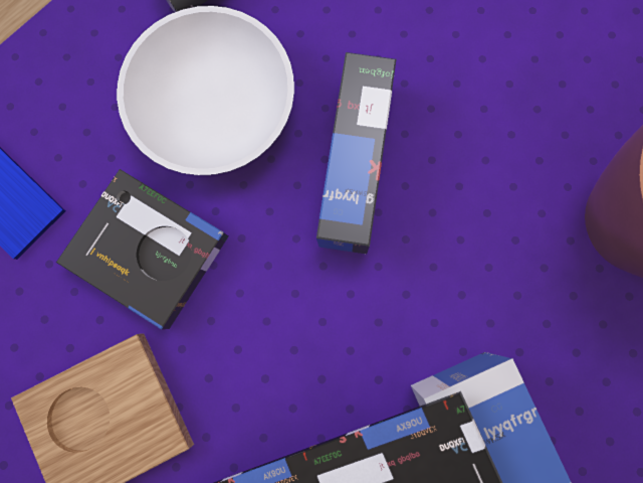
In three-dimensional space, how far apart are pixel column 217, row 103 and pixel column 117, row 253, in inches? 3.6 inches
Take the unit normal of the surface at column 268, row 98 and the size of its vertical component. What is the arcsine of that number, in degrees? 54°
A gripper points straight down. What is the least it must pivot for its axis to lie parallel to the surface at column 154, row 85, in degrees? 49°
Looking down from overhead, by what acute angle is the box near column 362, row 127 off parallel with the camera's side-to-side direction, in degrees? 81°
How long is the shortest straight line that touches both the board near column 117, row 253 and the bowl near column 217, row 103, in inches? 0.6 inches
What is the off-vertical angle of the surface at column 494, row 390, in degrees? 90°
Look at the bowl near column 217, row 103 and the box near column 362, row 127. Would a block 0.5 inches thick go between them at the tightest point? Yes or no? yes
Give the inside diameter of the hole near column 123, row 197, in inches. 0.3 inches
